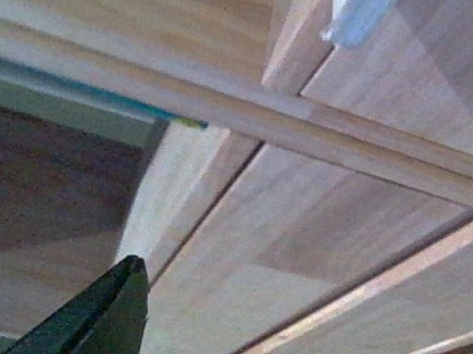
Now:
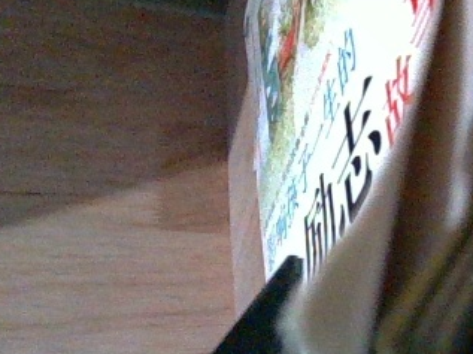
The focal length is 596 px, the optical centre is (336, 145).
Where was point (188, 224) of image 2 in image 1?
out of view
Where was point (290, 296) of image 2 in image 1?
moved
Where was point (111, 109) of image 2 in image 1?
out of view
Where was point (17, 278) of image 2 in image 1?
out of view
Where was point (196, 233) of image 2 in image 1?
out of view
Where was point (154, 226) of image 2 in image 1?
out of view
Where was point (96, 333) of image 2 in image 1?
out of view
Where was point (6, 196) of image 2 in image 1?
out of view
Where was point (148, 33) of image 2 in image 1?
out of view
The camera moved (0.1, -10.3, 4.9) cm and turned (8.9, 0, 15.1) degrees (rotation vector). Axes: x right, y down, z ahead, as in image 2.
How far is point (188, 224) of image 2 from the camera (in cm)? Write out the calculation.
Match in image 1: out of view, so can't triangulate
Depth ≈ 30.3 cm
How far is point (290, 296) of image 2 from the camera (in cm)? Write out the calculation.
Match in image 1: it moved, so can't triangulate
Depth ≈ 8.3 cm
